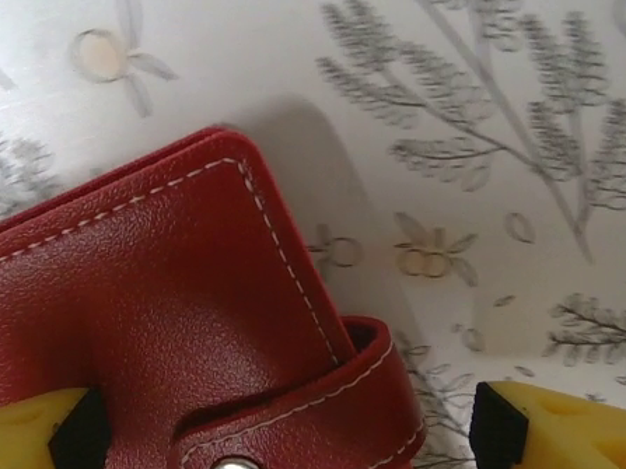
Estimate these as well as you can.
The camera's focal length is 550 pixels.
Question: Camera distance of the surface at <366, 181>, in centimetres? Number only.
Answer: 9.3

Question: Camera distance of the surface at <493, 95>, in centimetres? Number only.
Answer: 8.7

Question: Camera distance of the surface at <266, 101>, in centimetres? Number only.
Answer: 8.7

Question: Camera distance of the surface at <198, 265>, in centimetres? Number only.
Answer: 8.1

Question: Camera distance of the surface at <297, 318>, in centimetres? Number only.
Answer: 8.4

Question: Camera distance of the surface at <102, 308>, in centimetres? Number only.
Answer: 8.3

